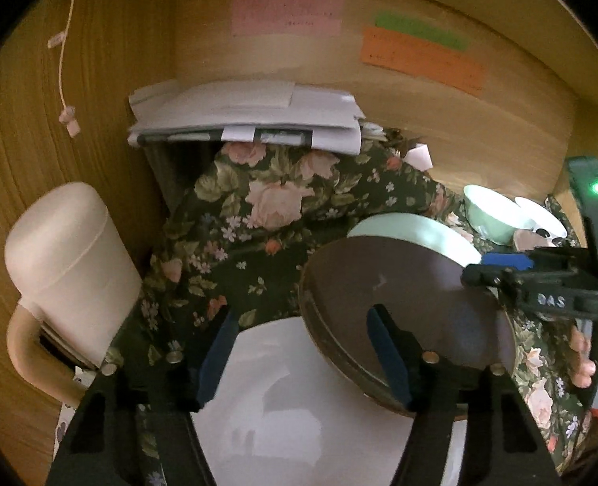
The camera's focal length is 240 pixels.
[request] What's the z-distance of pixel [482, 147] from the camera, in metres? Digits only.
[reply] 0.311
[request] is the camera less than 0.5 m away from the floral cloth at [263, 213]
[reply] Yep
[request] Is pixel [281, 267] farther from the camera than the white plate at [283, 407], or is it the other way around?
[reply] pixel [281, 267]
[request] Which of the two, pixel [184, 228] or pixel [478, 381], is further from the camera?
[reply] pixel [184, 228]
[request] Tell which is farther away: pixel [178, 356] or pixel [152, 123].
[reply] pixel [152, 123]
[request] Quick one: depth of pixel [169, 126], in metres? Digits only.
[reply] 0.170
